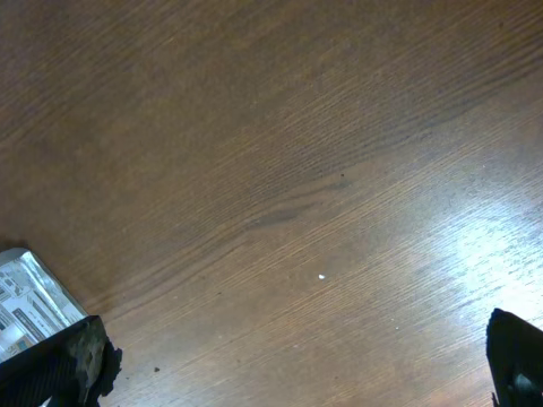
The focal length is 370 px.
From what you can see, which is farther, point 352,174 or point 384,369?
point 384,369

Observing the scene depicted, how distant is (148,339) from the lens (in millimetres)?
343

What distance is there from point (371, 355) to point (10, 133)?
36.6cm

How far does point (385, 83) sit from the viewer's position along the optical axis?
0.920 ft

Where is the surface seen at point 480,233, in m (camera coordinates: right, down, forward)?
(0.178, 0.025, 0.305)

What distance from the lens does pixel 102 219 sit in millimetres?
318

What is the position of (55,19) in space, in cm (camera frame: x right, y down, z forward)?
(-16.4, -14.0, 28.2)

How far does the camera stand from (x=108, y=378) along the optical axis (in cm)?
9.4

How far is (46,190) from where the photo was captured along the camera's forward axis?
0.314m

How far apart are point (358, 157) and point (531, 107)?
140 mm

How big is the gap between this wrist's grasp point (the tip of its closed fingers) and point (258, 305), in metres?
0.242

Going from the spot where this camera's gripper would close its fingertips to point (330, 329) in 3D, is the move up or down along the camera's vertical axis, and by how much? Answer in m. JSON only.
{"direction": "down", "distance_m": 0.080}

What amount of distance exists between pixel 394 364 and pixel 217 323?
168 millimetres

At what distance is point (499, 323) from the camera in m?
0.080

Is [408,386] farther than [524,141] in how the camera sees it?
Yes

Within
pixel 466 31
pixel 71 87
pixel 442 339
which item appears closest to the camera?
pixel 466 31

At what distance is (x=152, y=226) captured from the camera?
12.47 inches

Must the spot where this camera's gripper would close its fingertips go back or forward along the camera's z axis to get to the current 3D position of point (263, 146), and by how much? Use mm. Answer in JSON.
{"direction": "forward", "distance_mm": 202}

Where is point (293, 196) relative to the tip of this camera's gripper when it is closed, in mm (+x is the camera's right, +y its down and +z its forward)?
(16, -41, 210)

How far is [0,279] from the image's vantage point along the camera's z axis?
0.961ft

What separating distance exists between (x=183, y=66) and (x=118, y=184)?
11.2 cm

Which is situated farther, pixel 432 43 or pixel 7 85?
pixel 7 85

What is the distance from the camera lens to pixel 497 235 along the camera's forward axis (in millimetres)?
304

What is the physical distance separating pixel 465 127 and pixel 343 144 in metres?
0.098

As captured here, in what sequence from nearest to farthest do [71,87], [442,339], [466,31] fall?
[466,31]
[71,87]
[442,339]

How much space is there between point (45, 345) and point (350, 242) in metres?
0.261

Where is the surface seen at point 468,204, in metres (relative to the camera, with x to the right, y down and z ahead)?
(0.165, 0.000, 0.299)
